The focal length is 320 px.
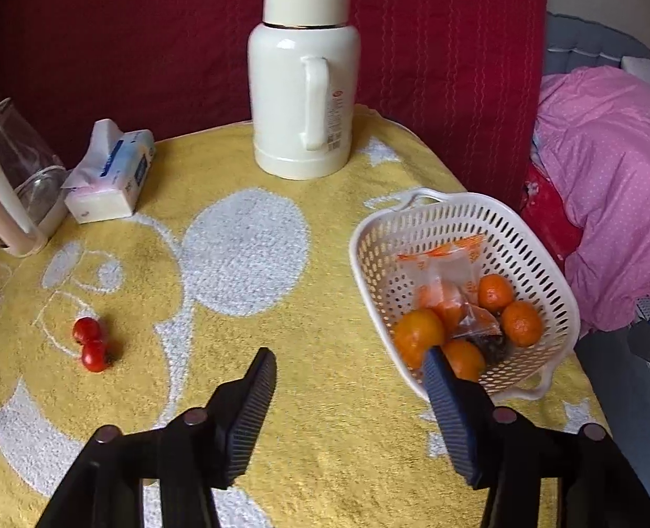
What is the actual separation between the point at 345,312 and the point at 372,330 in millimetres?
28

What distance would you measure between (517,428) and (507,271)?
0.238 meters

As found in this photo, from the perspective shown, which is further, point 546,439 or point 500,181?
point 500,181

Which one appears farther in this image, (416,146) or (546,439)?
(416,146)

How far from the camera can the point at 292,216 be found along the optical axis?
1.098ft

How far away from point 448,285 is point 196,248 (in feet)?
0.782

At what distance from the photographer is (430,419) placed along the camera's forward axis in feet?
0.721

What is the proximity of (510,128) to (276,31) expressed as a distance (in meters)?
0.958

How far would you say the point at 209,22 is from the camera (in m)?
0.588

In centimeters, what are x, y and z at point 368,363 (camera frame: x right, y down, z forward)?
(3.4, 7.9, 24.9)

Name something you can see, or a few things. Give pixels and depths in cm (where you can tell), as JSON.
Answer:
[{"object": "cream thermos flask", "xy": [302, 77], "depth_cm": 27.2}, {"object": "white perforated basket", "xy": [535, 250], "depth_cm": 23.6}, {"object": "clear plastic packet", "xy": [450, 272]}, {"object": "tissue pack", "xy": [110, 176], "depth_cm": 31.0}, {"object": "glass jug", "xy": [6, 176]}]

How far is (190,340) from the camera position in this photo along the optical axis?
0.255 meters

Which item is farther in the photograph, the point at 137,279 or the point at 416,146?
the point at 416,146

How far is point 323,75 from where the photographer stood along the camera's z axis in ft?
0.823

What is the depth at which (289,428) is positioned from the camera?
0.215m

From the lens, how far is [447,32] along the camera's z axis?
27.29 inches

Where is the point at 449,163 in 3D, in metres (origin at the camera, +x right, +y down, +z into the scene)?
(0.389, -0.320, 0.934)

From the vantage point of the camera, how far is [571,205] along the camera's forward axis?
0.867 m
